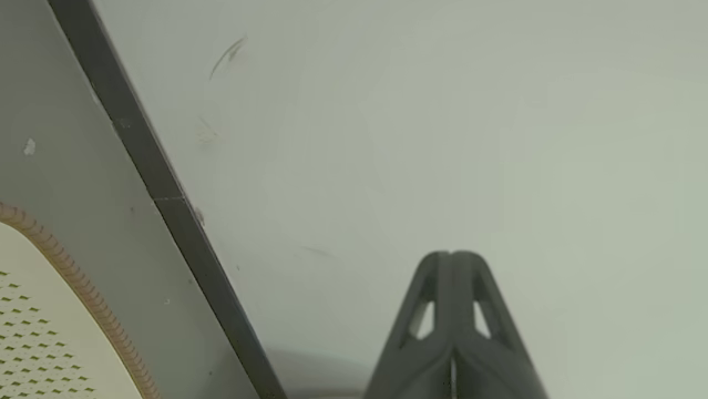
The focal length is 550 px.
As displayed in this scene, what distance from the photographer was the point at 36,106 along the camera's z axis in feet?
1.972

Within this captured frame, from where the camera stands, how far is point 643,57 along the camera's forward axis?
0.483 m

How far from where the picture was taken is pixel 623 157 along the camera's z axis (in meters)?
0.540

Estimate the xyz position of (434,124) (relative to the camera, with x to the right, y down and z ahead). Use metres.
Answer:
(0.088, -0.080, 0.585)

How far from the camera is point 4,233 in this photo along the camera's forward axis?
41.2 cm

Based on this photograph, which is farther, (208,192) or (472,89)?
(208,192)

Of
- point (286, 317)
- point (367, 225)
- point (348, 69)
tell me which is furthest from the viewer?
point (286, 317)

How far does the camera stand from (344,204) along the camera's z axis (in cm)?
67.3

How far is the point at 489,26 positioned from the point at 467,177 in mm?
173

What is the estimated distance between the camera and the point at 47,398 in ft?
1.671

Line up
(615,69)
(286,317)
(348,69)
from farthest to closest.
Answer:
(286,317)
(348,69)
(615,69)

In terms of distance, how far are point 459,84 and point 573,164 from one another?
0.152m

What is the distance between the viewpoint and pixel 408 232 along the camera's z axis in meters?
0.669

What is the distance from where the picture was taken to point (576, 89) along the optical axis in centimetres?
51.9

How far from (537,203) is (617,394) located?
1.106ft

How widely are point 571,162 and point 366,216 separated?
9.96 inches

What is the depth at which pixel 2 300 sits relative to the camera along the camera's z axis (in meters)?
0.459

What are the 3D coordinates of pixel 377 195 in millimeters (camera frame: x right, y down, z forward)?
(30, -4, 654)

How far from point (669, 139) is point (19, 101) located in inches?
25.52

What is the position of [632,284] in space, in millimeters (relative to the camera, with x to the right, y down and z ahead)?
(338, 106, 619)

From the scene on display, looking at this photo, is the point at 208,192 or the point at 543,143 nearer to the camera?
the point at 543,143

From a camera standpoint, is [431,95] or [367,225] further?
[367,225]

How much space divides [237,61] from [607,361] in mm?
597
